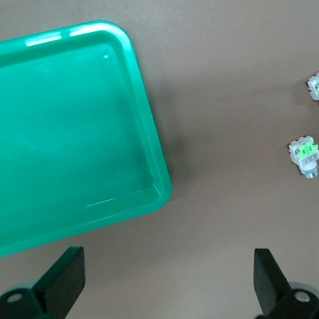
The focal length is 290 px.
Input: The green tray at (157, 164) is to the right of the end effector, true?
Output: No
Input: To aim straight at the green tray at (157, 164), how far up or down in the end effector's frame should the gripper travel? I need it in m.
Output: up: 0.015
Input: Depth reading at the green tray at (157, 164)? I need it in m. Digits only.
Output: 0.400
